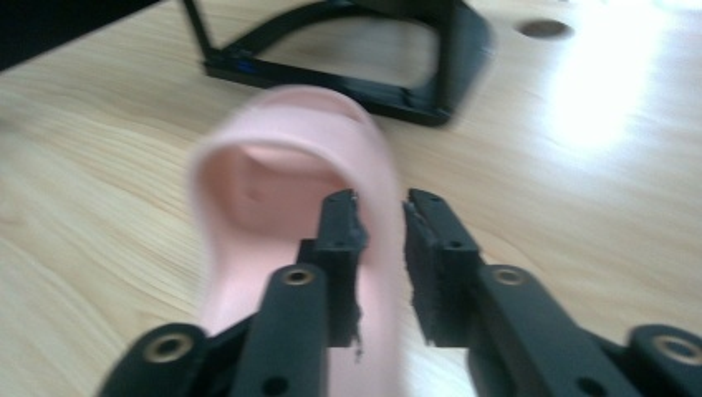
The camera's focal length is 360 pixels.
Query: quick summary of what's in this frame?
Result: A black two-finger gripper is over a pink slipper-like item on a light wood-grain surface, with a black frame-like object behind it and bright glare at the upper right.
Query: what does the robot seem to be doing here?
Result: It looks like the gripper is lining up to grasp the edge of a pink slipper-like item.
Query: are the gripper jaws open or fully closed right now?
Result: The jaws are partly open, with a gap between the two fingertips.
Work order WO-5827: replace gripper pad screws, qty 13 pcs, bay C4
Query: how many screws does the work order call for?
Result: The work order calls for 13 pcs.
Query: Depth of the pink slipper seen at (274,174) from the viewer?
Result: Looks like 22.9 cm.
